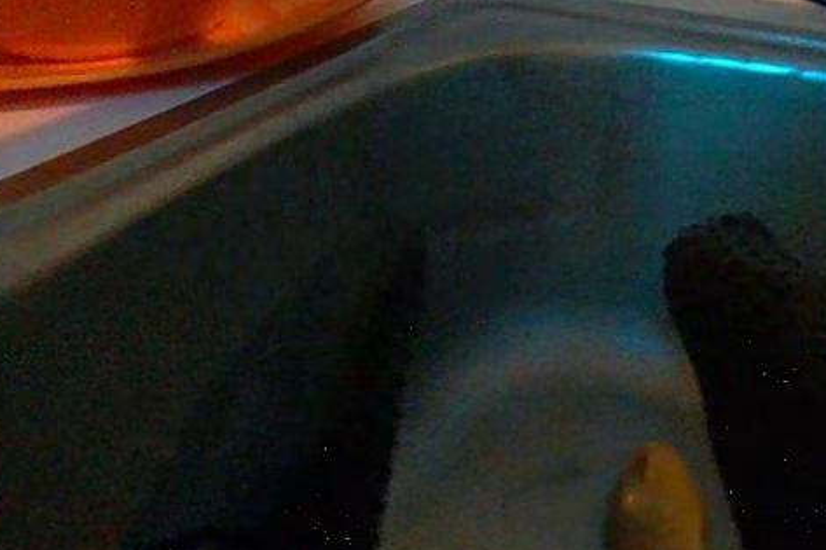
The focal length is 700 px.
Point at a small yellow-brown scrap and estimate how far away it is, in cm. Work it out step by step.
Pixel: (657, 519)
Edge pixels: (605, 528), (708, 528)
Size in pixels = 708 - 605 = 103 px
Actual size ~ 4.3 cm
Depth = focal length * actual size / size in pixels = 700 * 4.3 / 103 = 29.2 cm
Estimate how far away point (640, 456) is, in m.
0.313
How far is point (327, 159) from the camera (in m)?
0.242
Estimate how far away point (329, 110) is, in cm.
24.3
